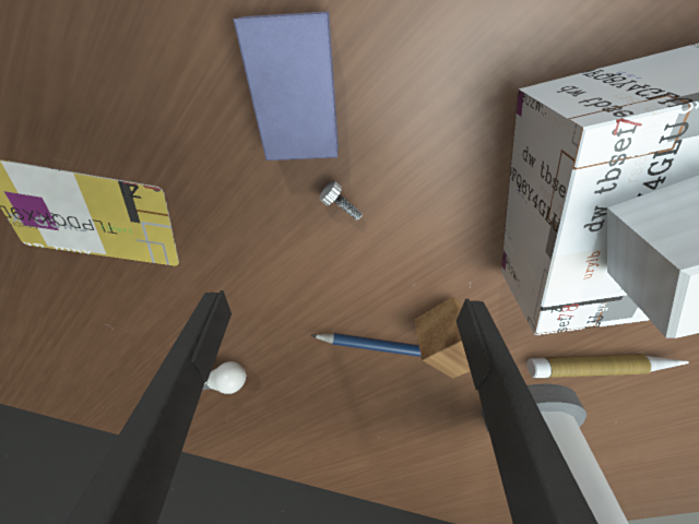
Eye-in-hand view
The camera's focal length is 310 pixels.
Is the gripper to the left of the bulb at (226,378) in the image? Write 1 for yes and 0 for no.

0

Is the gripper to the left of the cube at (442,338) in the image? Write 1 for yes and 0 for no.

1

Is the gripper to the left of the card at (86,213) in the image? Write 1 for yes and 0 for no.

0

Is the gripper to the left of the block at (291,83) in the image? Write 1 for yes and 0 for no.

0

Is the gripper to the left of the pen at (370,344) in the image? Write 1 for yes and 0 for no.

1

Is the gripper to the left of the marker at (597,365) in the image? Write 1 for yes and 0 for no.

1

